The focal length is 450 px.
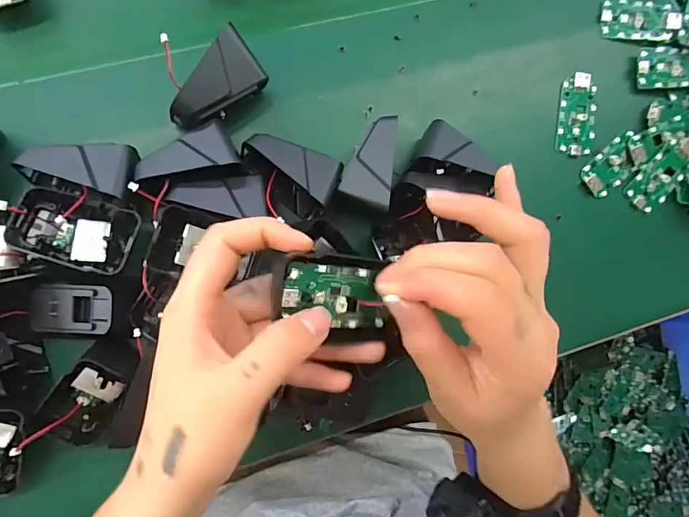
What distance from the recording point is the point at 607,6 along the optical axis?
0.382 meters

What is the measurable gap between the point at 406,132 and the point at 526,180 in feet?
0.354

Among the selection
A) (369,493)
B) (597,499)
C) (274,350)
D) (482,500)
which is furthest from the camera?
(597,499)

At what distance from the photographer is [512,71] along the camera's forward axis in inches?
14.48

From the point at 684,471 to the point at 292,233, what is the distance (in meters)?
0.843

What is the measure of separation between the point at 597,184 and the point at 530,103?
85 mm

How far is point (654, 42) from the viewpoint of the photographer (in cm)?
38.3

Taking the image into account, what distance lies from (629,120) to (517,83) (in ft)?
0.337

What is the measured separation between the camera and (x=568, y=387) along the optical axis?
69.9 centimetres

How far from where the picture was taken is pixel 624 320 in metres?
0.381

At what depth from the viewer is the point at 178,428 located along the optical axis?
0.601 feet

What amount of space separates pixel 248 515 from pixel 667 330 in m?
0.737

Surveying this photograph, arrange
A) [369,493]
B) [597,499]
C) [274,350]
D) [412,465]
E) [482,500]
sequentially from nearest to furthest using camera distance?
1. [274,350]
2. [482,500]
3. [369,493]
4. [412,465]
5. [597,499]

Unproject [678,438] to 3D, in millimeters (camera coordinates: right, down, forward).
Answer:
(545, 295, 728)

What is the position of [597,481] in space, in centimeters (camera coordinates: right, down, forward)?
(39.4, 34.7, 68.9)

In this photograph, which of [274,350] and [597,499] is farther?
[597,499]

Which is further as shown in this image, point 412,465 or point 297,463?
point 412,465

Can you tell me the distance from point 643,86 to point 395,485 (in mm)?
393

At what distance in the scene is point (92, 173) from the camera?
0.907ft

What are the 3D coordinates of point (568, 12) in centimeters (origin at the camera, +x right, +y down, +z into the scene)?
(18.3, -20.0, 37.8)

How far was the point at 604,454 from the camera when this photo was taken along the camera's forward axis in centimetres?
70.4

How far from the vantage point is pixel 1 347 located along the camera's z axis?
28.6 centimetres

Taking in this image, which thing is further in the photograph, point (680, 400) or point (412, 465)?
point (680, 400)
